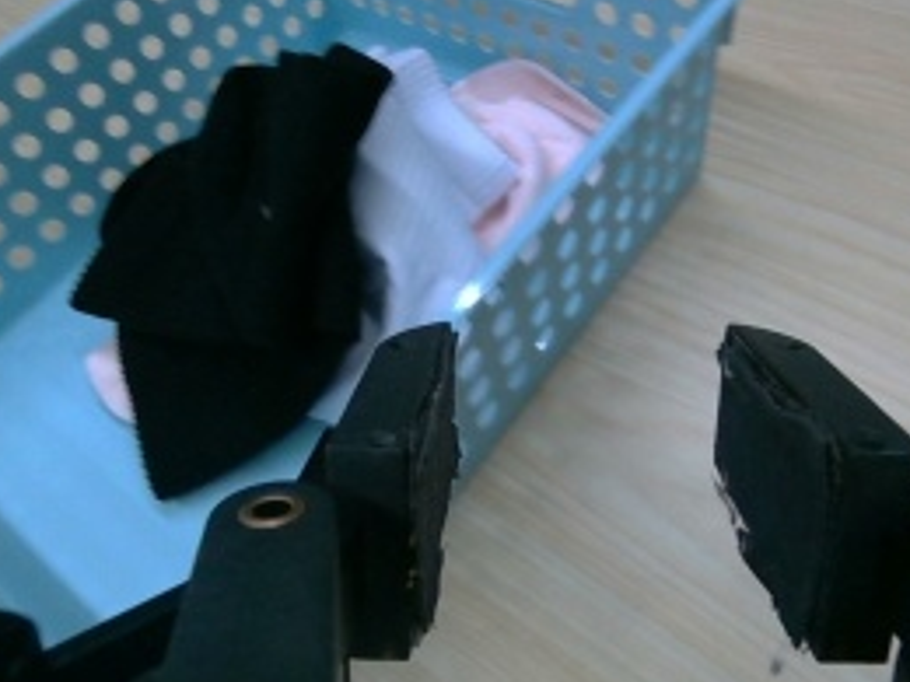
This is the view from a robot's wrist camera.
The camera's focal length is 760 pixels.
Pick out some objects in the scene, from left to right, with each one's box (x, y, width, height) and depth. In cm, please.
- pink sock: [84, 339, 49, 84]; 26.7 cm
- white sock: [312, 49, 206, 374]; 23.6 cm
- pink sock: [452, 59, 154, 193]; 29.1 cm

